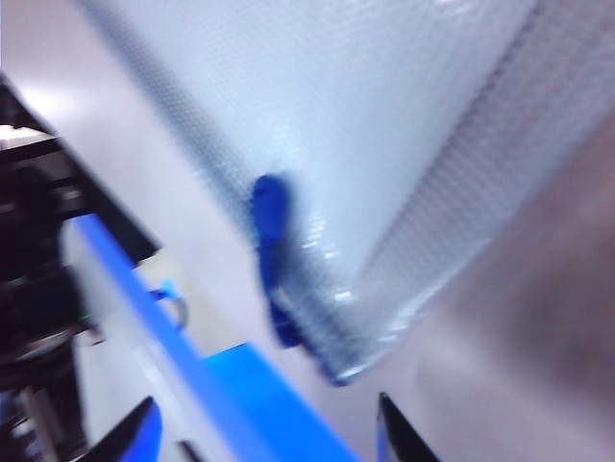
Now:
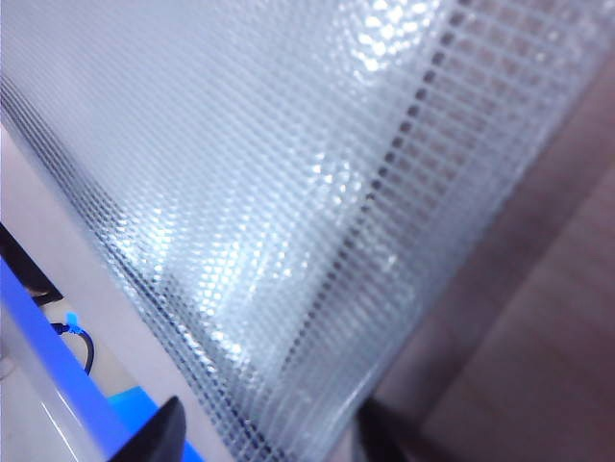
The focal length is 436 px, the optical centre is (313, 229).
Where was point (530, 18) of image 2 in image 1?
out of view
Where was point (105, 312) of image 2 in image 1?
[225, 282]
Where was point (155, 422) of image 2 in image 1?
on the gripper
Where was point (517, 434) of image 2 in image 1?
out of view
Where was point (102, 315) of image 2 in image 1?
[221, 285]
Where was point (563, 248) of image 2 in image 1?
out of view
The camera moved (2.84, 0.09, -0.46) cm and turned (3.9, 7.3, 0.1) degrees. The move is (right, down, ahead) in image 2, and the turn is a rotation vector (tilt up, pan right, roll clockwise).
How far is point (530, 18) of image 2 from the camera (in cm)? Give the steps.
Same point in image 1: out of view, so can't triangulate
Depth by eye ≈ 6.6 cm
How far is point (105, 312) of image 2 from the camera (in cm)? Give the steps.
Same point in image 1: (225, 282)
Lens distortion: small
Without the rotation = (225, 282) rotated by (-3.9, -7.3, -0.1) degrees = (164, 315)
Parallax in x = 164 - 105 = 59 px
Pixels from centre = 164 - 313 = -149 px
Depth = (focal length × move right - pixels from centre × move ahead) / parallax = (436 × 2.84 - (-149) × (-0.46)) / 59 = (1238.24 - 68.54) / 59 = 1169.7 / 59 = 19.8 cm
